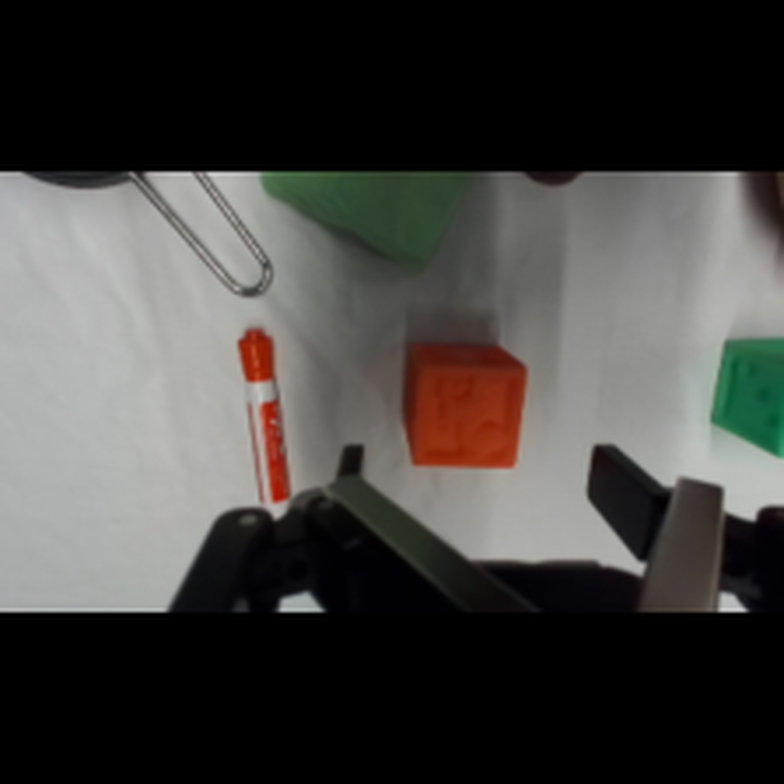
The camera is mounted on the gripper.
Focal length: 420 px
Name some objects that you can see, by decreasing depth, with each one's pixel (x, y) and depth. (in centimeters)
- green block: [750, 379], 24.6 cm
- red marker: [257, 351], 23.8 cm
- orange cube block: [463, 404], 21.6 cm
- green block: [404, 215], 21.0 cm

